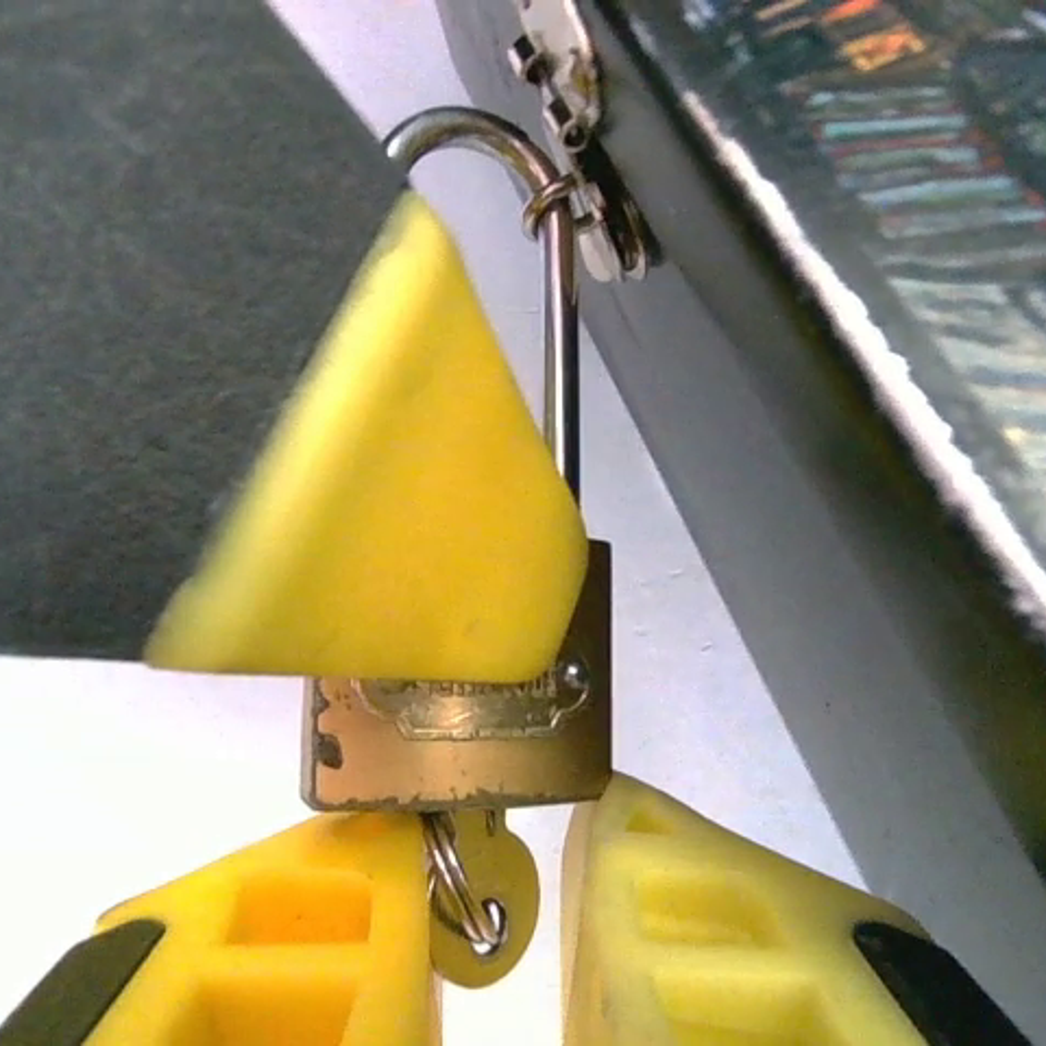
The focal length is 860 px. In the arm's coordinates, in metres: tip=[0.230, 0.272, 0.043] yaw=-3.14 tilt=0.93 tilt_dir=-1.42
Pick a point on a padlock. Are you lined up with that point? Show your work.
Padlock: at (456, 752)
Going straight down, the gripper lands at: (507, 829)
Offset right in the picture ≈ -0.001 m
Offset up in the picture ≈ 0.005 m
Picture right, in the arm's axes = (cos(yaw), sin(yaw)) = (cos(-3.14), sin(-3.14)) = (-1.000, -0.002)
Picture up, in the arm's axes = (-sin(yaw), cos(yaw)) = (0.002, -1.000)
Move = offset right × picture right + offset up × picture up = -0.001 × (-1.000, -0.002) + 0.005 × (0.002, -1.000) = (0.001, -0.005) m
Goal = tip + move = (0.230, 0.272) + (0.001, -0.005) = (0.231, 0.267) m
Distance to move = √(0.001² + (-0.005)²) = 0.005 m
Lined up (within 0.02 m)? 0.005 < 0.02, so yes
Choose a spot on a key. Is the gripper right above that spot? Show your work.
Key: at (495, 927)
Going straight down, the gripper lands at: (507, 829)
Offset right in the picture ≈ 0.000 m
Offset up in the picture ≈ -0.010 m
Picture right, in the arm's axes = (cos(yaw), sin(yaw)) = (cos(-3.14), sin(-3.14)) = (-1.000, -0.002)
Picture up, in the arm's axes = (-sin(yaw), cos(yaw)) = (0.002, -1.000)
Move = offset right × picture right + offset up × picture up = 0.000 × (-1.000, -0.002) + (-0.010) × (0.002, -1.000) = (0.000, 0.010) m
Goal = tip + move = (0.230, 0.272) + (0.000, 0.010) = (0.230, 0.282) m
Distance to move = √(0.000² + 0.010²) = 0.010 m
Lined up (within 0.02 m)? 0.010 < 0.02, so yes
